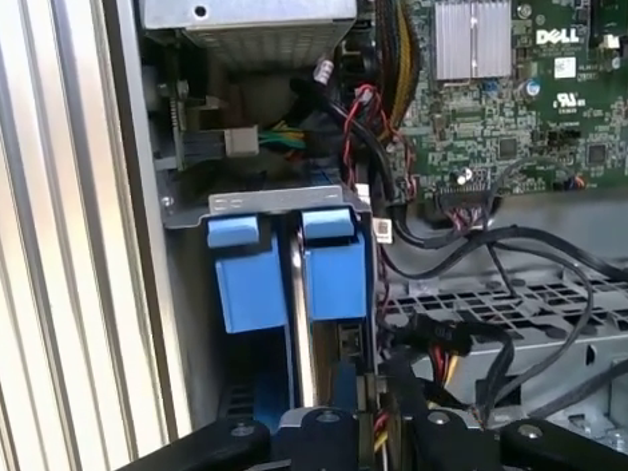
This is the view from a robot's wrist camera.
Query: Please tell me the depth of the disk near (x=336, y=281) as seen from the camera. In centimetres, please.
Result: It's roughly 18.4 centimetres from the lens.
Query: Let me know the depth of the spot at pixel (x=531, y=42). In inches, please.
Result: Estimated at 12.0 inches.
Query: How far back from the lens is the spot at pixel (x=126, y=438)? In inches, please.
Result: 14.6 inches, roughly.
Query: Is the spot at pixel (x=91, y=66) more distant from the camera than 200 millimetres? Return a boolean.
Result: True
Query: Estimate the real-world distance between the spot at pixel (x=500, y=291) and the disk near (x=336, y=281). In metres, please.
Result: Best guess: 0.190 metres.
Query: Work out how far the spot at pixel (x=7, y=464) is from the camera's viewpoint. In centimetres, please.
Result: Its depth is about 36.8 centimetres.
